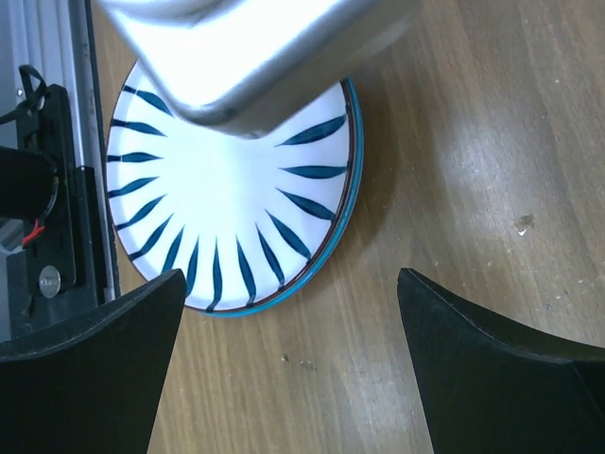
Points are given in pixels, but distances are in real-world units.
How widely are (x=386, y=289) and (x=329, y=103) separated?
116 millimetres

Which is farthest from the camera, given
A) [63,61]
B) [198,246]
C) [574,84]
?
[63,61]

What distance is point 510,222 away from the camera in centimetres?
19.8

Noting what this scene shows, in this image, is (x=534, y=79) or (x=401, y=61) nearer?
(x=534, y=79)

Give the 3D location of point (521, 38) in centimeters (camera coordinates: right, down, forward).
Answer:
(11.9, -10.5, 20.1)

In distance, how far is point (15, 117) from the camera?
370mm

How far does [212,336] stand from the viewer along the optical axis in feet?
0.89

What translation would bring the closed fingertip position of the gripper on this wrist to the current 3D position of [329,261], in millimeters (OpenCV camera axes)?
(22, 1, 90)

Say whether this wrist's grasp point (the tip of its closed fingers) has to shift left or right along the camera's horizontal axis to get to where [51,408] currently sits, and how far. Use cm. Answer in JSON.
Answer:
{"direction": "left", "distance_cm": 4.4}

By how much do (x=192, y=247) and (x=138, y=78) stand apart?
0.14 metres

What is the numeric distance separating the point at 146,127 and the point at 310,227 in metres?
0.16

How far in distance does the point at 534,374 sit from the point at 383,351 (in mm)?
168

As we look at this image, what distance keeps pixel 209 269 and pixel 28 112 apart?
276 mm

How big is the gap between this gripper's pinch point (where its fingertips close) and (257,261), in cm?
9.6

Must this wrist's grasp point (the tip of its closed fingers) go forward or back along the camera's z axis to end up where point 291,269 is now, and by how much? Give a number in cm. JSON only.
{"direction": "forward", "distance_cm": 8.0}

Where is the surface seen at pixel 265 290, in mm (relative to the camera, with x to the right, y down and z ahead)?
(-25, 39, 234)

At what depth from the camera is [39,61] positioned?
38.5 centimetres

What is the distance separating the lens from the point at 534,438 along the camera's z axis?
0.214 ft

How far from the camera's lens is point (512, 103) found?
0.20m

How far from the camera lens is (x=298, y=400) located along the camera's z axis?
0.24m

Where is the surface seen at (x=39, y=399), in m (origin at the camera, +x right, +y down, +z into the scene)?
(-0.050, 0.032, 0.068)

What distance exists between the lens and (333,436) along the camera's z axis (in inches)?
9.07

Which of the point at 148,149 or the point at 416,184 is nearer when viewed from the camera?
the point at 416,184

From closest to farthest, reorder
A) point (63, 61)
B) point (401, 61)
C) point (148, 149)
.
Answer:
point (401, 61) < point (148, 149) < point (63, 61)

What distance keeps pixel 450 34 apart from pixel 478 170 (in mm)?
84

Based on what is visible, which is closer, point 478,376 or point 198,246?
point 478,376

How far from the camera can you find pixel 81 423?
0.08m
